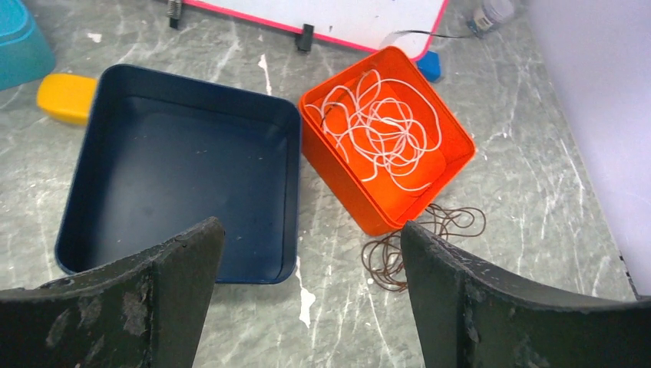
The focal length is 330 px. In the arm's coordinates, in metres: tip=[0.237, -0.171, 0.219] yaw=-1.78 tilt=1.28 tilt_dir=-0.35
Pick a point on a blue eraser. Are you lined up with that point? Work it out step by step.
Blue eraser: pixel (427, 64)
Spot straight below the gripper: (233, 270)
Error right in the image ≈ 0.253 m
Error up in the image ≈ 0.315 m
Image right, in the arm's axes = (cos(yaw), sin(yaw)) = (cos(-1.78), sin(-1.78)) = (-0.208, -0.978)
Image up, in the arm's axes = (-sin(yaw), cos(yaw)) = (0.978, -0.208)
Move = error right × image right + error up × image up = 0.253 × (-0.208, -0.978) + 0.315 × (0.978, -0.208) = (0.255, -0.313) m
New position = tip + move = (0.237, -0.171) + (0.255, -0.313) = (0.492, -0.484) m
Distance to move = √(0.255² + (-0.313)²) = 0.404 m
Lined up (within 0.02 m)? 0.404 ≥ 0.02, so no
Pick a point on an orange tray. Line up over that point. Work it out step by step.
Orange tray: pixel (396, 205)
Spot straight below the gripper: (233, 270)
Error right in the image ≈ 0.194 m
Error up in the image ≈ 0.091 m
Image right, in the arm's axes = (cos(yaw), sin(yaw)) = (cos(-1.78), sin(-1.78)) = (-0.208, -0.978)
Image up, in the arm's axes = (-sin(yaw), cos(yaw)) = (0.978, -0.208)
Move = error right × image right + error up × image up = 0.194 × (-0.208, -0.978) + 0.091 × (0.978, -0.208) = (0.049, -0.209) m
New position = tip + move = (0.237, -0.171) + (0.049, -0.209) = (0.286, -0.380) m
Distance to move = √(0.049² + (-0.209)²) = 0.215 m
Lined up before moving (within 0.02 m)? 0.215 ≥ 0.02, so no
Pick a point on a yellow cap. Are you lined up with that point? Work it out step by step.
Yellow cap: pixel (66, 90)
Spot straight below the gripper: (233, 270)
Error right in the image ≈ -0.168 m
Error up in the image ≈ 0.148 m
Image right, in the arm's axes = (cos(yaw), sin(yaw)) = (cos(-1.78), sin(-1.78)) = (-0.208, -0.978)
Image up, in the arm's axes = (-sin(yaw), cos(yaw)) = (0.978, -0.208)
Move = error right × image right + error up × image up = -0.168 × (-0.208, -0.978) + 0.148 × (0.978, -0.208) = (0.180, 0.134) m
New position = tip + move = (0.237, -0.171) + (0.180, 0.134) = (0.417, -0.037) m
Distance to move = √(0.180² + 0.134²) = 0.224 m
Lined up (within 0.02 m)? 0.224 ≥ 0.02, so no
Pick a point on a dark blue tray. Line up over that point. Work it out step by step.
Dark blue tray: pixel (190, 156)
Spot straight below the gripper: (233, 270)
Error right in the image ≈ -0.056 m
Error up in the image ≈ 0.113 m
Image right, in the arm's axes = (cos(yaw), sin(yaw)) = (cos(-1.78), sin(-1.78)) = (-0.208, -0.978)
Image up, in the arm's axes = (-sin(yaw), cos(yaw)) = (0.978, -0.208)
Move = error right × image right + error up × image up = -0.056 × (-0.208, -0.978) + 0.113 × (0.978, -0.208) = (0.122, 0.031) m
New position = tip + move = (0.237, -0.171) + (0.122, 0.031) = (0.359, -0.140) m
Distance to move = √(0.122² + 0.031²) = 0.126 m
Lined up before moving (within 0.02 m)? 0.126 ≥ 0.02, so no
